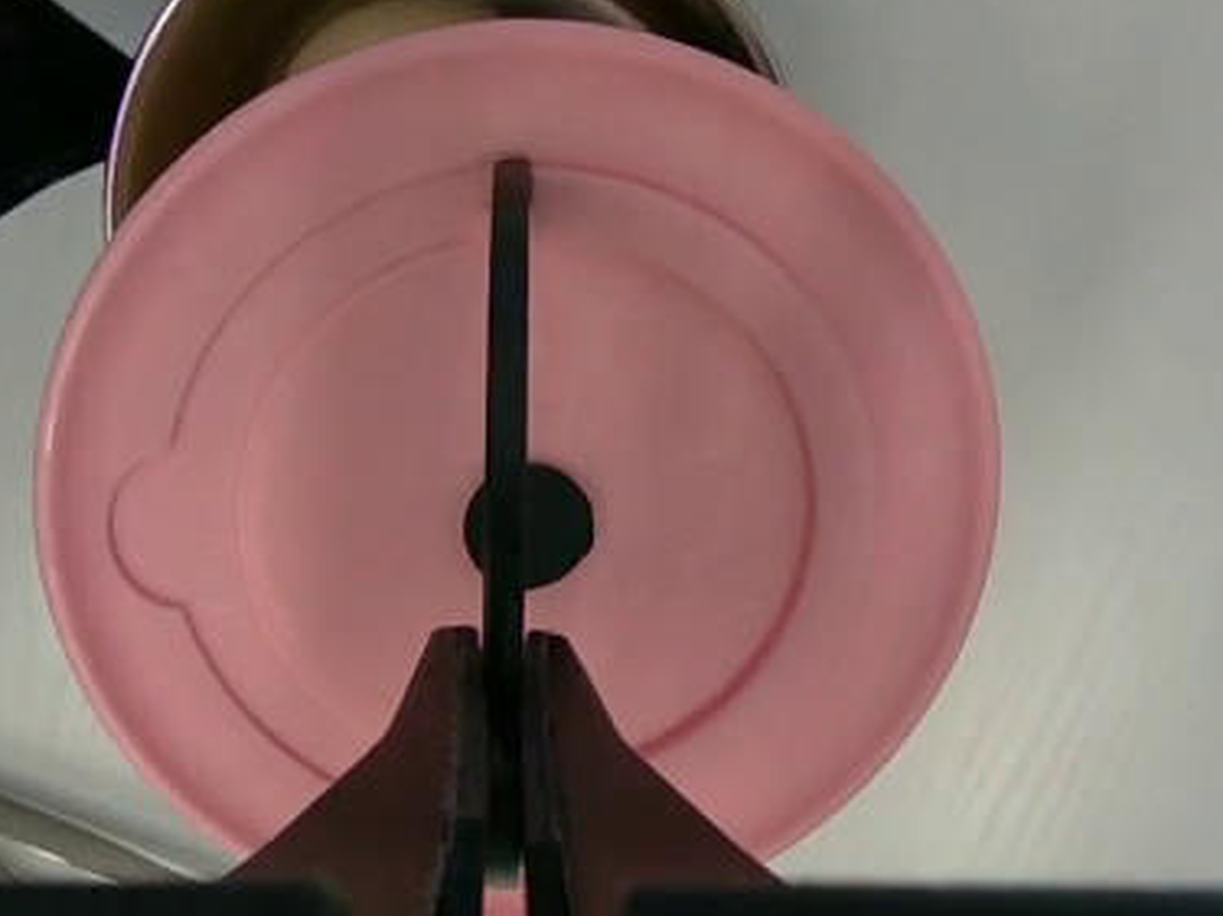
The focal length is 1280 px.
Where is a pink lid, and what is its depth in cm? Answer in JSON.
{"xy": [758, 369], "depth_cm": 15.8}
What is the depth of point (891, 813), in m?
0.301
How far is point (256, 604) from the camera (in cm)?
16.8
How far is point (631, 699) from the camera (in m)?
0.173
